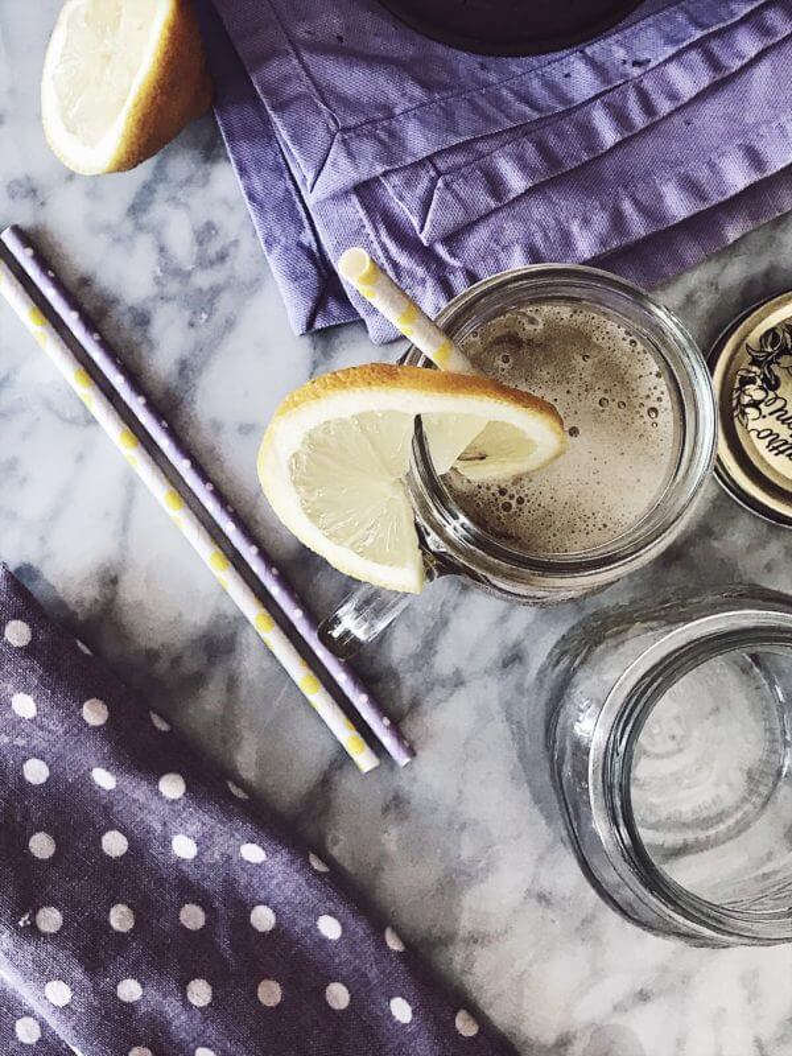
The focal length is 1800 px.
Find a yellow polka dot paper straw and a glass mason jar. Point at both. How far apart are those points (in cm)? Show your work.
Yellow polka dot paper straw: pixel (401, 310), depth: about 41.5 cm
Glass mason jar: pixel (494, 551), depth: about 44.4 cm
Difference in the image plane: about 6.0 cm
Depth difference = 44.4 - 41.5 = 2.9 cm
Straight-line distance = sqrt(difference in the image plane^2 + depth difference^2) = sqrt(6.0^2 + 2.9^2) = 6.7 cm
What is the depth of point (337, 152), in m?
0.50
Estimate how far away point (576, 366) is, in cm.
46.9
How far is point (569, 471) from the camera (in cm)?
46.6
